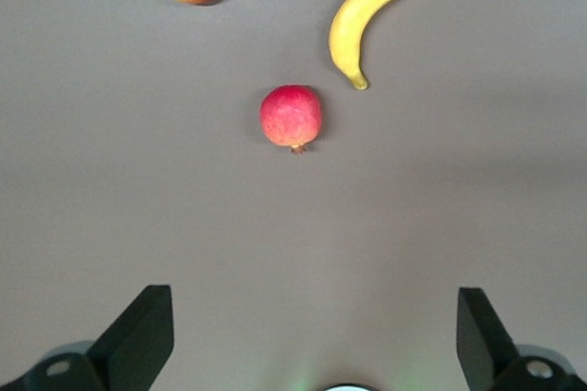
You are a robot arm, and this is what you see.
the plain red round fruit at pixel (289, 108) along-axis offset from the jaw tips (cm):
43
Gripper-view vertical move to the plain red round fruit at pixel (289, 108):
up
L/R of the plain red round fruit at pixel (289, 108) w.r.t. gripper:
left
